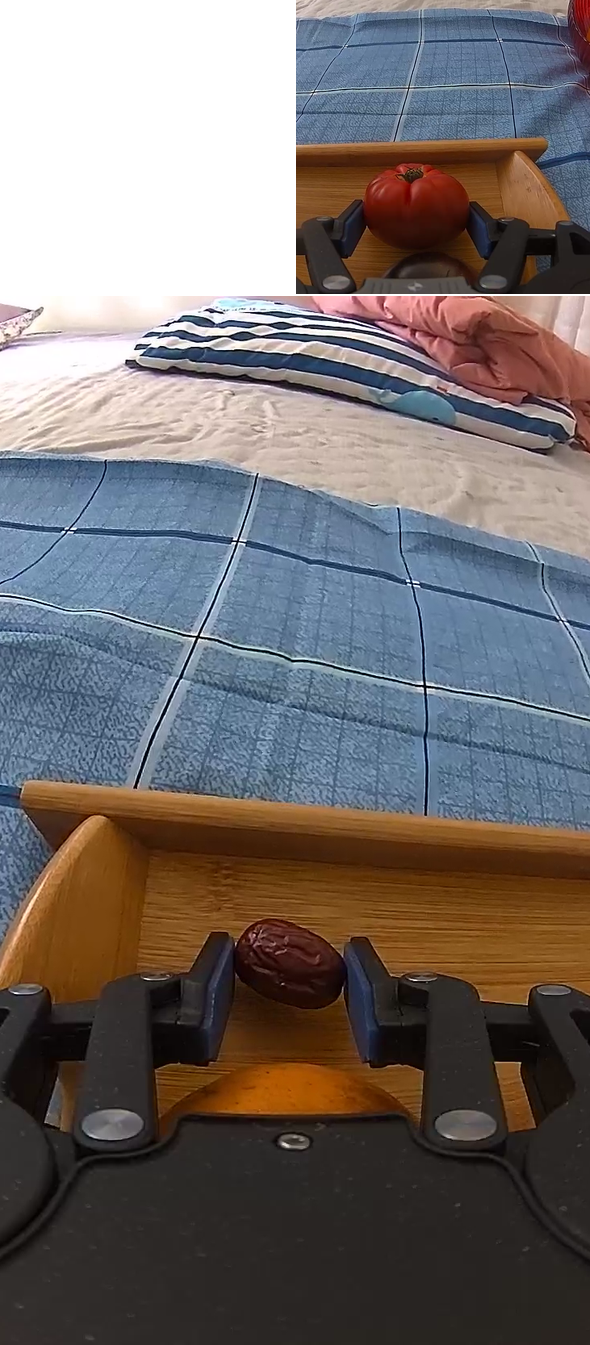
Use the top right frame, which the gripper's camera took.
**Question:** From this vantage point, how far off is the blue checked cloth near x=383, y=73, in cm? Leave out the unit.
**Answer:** 30.7

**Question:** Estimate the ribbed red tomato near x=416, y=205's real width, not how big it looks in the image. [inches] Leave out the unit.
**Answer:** 2.0

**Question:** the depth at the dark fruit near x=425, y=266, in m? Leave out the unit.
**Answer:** 0.120

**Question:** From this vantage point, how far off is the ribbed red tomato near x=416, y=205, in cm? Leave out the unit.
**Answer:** 11.8

